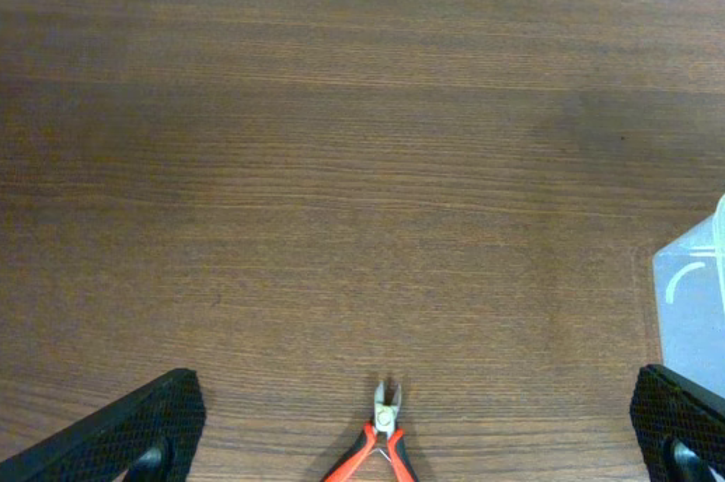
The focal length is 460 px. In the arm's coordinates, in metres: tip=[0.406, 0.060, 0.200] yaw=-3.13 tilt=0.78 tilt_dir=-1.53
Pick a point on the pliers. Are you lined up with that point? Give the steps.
Pliers: pixel (383, 423)
Spot straight below the gripper: (426, 386)
Offset right in the image ≈ -0.026 m
Offset up in the image ≈ -0.022 m
Image right, in the arm's axes = (cos(yaw), sin(yaw)) = (cos(-3.13), sin(-3.13)) = (-1.000, -0.012)
Image up, in the arm's axes = (-sin(yaw), cos(yaw)) = (0.012, -1.000)
Move = offset right * image right + offset up * image up = -0.026 * (-1.000, -0.012) + (-0.022) * (0.012, -1.000) = (0.026, 0.022) m
Goal = tip + move = (0.406, 0.060) + (0.026, 0.022) = (0.432, 0.082) m
Distance to move = sqrt(0.026^2 + 0.022^2) = 0.034 m
Lined up (within 0.02 m)? 0.034 >= 0.02, so no
